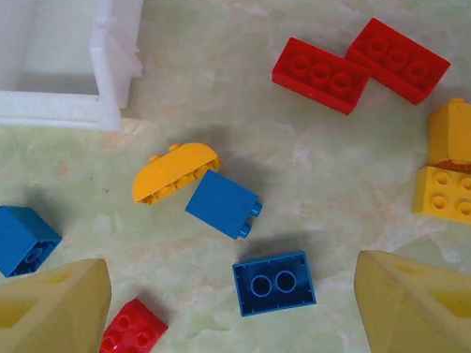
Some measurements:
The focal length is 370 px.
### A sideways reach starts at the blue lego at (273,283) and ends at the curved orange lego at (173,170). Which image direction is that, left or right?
left

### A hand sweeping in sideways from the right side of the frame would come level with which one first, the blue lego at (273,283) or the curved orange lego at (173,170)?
the blue lego

